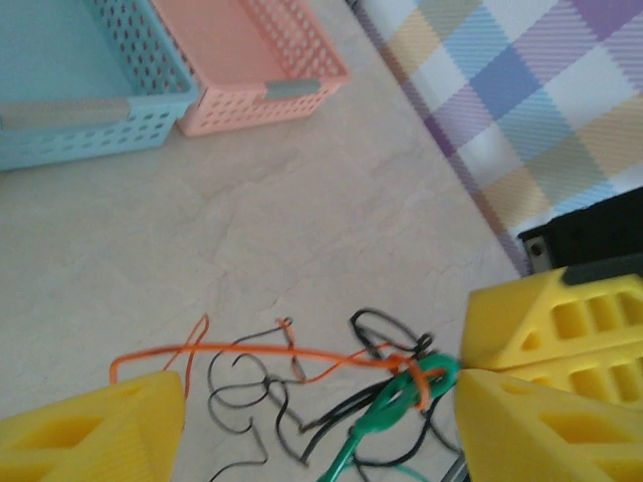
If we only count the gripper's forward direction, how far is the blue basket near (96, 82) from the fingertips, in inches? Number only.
13.1

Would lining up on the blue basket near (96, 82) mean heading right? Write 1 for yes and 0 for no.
0

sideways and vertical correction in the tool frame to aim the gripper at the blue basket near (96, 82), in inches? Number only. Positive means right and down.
-8.2, -1.8

